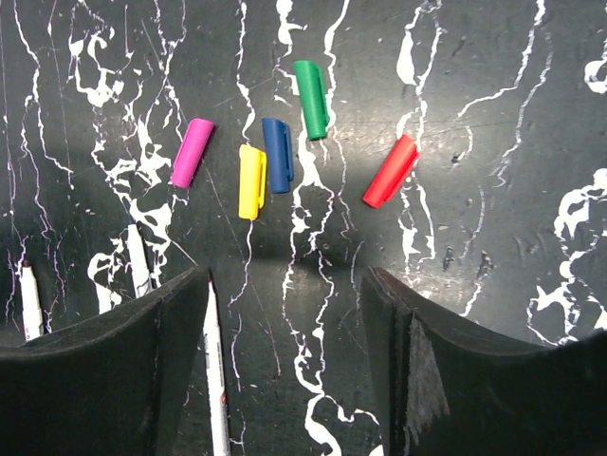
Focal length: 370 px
The longest measurement of the yellow-capped pen @ [253, 161] is around 41 mm.
To grasp the red cap @ [396, 166], the gripper must open about 14 mm.
Based on the photo, the length of the red cap @ [396, 166] is estimated at 41 mm.
